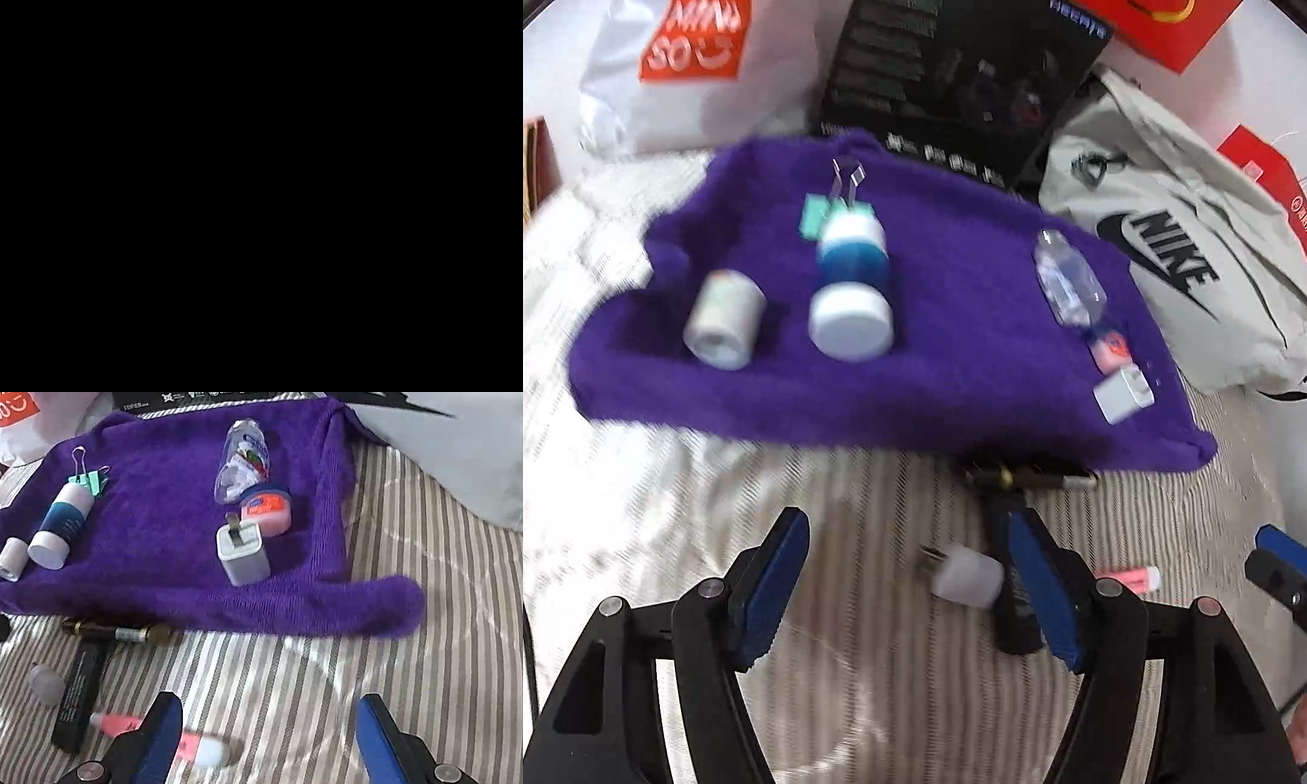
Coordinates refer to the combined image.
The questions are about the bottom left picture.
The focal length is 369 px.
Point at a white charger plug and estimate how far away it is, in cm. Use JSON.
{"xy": [242, 554], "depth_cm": 20.8}
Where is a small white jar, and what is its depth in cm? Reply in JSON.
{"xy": [11, 559], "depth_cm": 27.5}
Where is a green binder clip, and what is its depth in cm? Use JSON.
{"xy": [92, 479], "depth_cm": 31.8}
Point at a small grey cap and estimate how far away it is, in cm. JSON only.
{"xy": [45, 683], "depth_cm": 20.7}
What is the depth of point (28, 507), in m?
0.32
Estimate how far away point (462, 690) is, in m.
0.17
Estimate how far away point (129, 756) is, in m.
0.08
